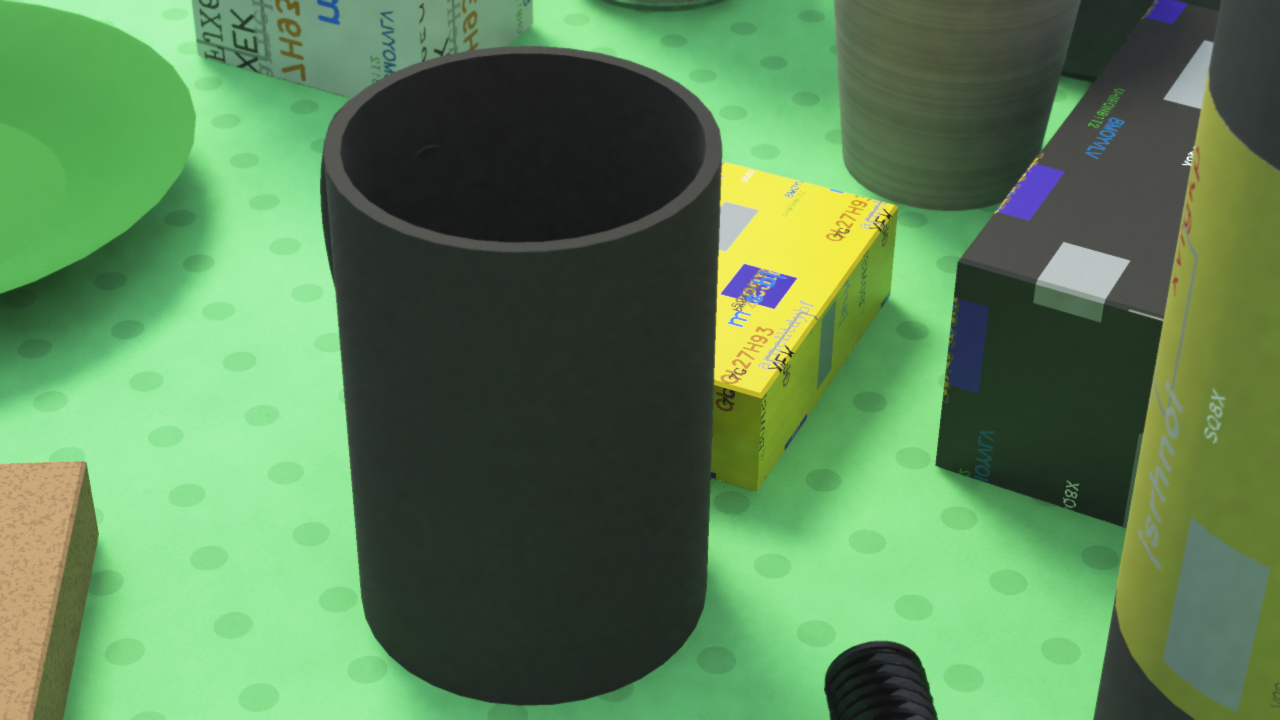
the surface at [632, 90] or the surface at [778, 455] in front = the surface at [632, 90]
est. distance the surface at [509, 231] to the mug @ [527, 364] = 73 millimetres
the surface at [1204, 554] camera distance = 385 millimetres
camera range to the mug @ [527, 364] = 410 millimetres
deeper object, the surface at [1190, 573] vs the surface at [509, 231] = the surface at [509, 231]
